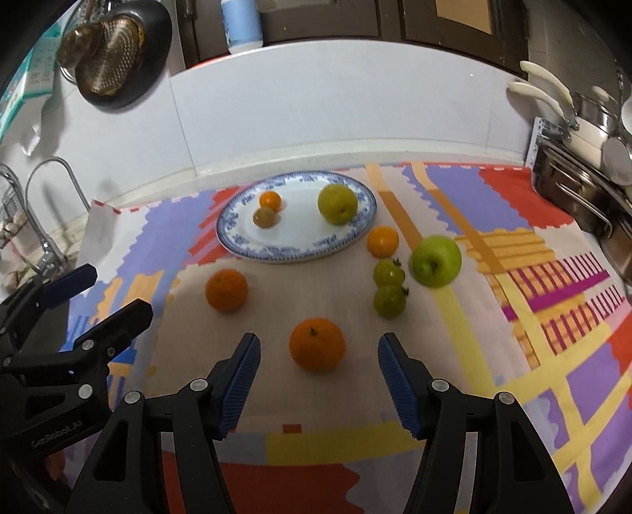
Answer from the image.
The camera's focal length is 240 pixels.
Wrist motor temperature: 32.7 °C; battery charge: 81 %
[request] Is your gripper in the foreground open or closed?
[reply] Open
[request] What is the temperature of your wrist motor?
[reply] 32.7 °C
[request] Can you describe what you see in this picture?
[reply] Your black gripper fingers reach over a colourful patterned cloth with oranges, green fruit and a blue-and-white plate holding more fruit, with pots and pans around the edges against a white tiled wall.
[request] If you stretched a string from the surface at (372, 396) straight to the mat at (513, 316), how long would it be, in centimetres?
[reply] Somewhere around 16.4 centimetres.
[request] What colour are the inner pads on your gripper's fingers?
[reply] Dark blue
